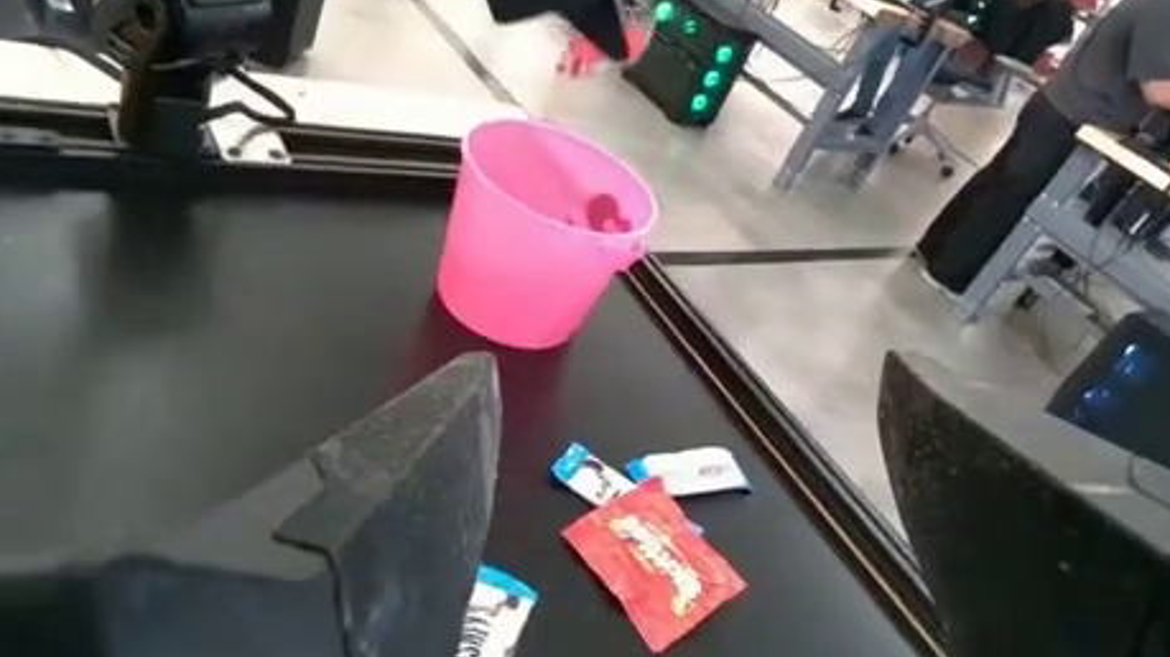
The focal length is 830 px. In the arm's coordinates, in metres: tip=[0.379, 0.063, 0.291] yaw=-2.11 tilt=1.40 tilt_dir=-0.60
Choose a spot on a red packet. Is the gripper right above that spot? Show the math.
Red packet: pixel (635, 541)
Spot straight below the gripper: below the image
Offset right in the image ≈ 0.113 m
Offset up in the image ≈ 0.241 m
Image right, in the arm's axes = (cos(yaw), sin(yaw)) = (cos(-2.11), sin(-2.11)) = (-0.513, -0.858)
Image up, in the arm's axes = (-sin(yaw), cos(yaw)) = (0.858, -0.513)
Move = offset right × image right + offset up × image up = 0.113 × (-0.513, -0.858) + 0.241 × (0.858, -0.513) = (0.149, -0.221) m
Target = tip + move = (0.379, 0.063) + (0.149, -0.221) = (0.528, -0.158) m
Distance to move = √(0.149² + (-0.221)²) = 0.267 m
Lined up (within 0.02 m)? 0.267 ≥ 0.02, so no
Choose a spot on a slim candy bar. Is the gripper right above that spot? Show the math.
Slim candy bar: pixel (503, 599)
Spot straight below the gripper: below the image
Offset right in the image ≈ 0.041 m
Offset up in the image ≈ 0.184 m
Image right, in the arm's axes = (cos(yaw), sin(yaw)) = (cos(-2.11), sin(-2.11)) = (-0.513, -0.858)
Image up, in the arm's axes = (-sin(yaw), cos(yaw)) = (0.858, -0.513)
Move = offset right × image right + offset up × image up = 0.041 × (-0.513, -0.858) + 0.184 × (0.858, -0.513) = (0.137, -0.130) m
Target = tip + move = (0.379, 0.063) + (0.137, -0.130) = (0.516, -0.067) m
Distance to move = √(0.137² + (-0.130)²) = 0.189 m
Lined up (within 0.02 m)? 0.189 ≥ 0.02, so no
